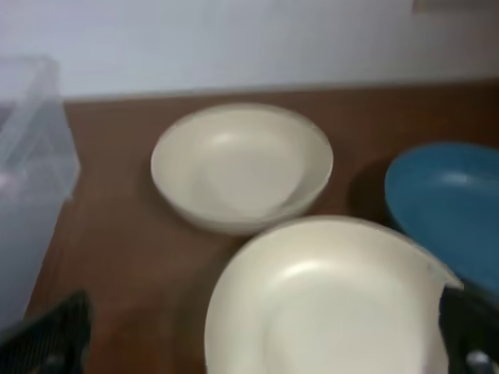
- Give the along-axis distance from the fingertip plane to the container at (0, 163). Use a full sentence.
- The remaining forward travel before the fingers are even with the container at (0, 163) is 0.164 meters.
- How far should you strafe to line up with the blue bowl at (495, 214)? Use a full sentence.
- In the left-right direction, the blue bowl is displaced from the claw by 0.268 meters right.
- Please report the left/right offset of the container at (0, 163) from the gripper. Use a full sentence.
- The lateral move that lines the hand up with the container at (0, 163) is 0.193 meters left.
- Robot, how far forward along the gripper's pointing direction is the blue bowl from your fingertips? Use a full sentence.
- Only counting the approach direction, the blue bowl is forward of the fingertip plane by 0.267 meters.
